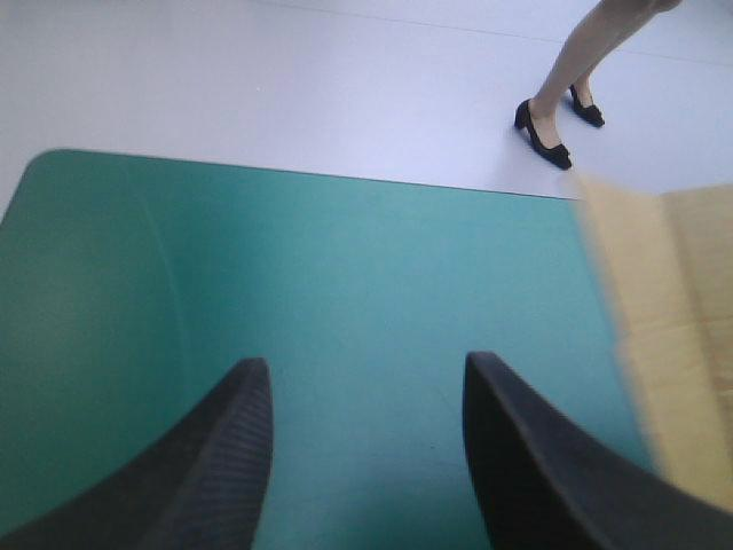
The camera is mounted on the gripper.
Prompt: please estimate depth for point (63, 383)
Response: Somewhere near 44.0 centimeters.

Prompt: what depth is point (566, 327) at
Response: 55.7 centimeters from the camera.

Prompt: What's the straight distance from point (253, 411) over to point (566, 327)?
Response: The distance is about 50.8 centimeters.

Prompt: What is the distance between the camera and point (513, 424)?
Response: About 8.7 centimeters.

Prompt: Can you estimate how far point (513, 424) is from point (529, 344)?
Response: I get 47.5 centimeters.

Prompt: Estimate the distance between the camera and point (411, 342).
Response: 51.7 centimeters from the camera.

Prompt: Say which is nearer to the lens: point (529, 344) or point (253, 411).
Response: Point (253, 411) is closer to the camera.

Prompt: depth of point (190, 338)
Response: That's 48.1 centimeters.

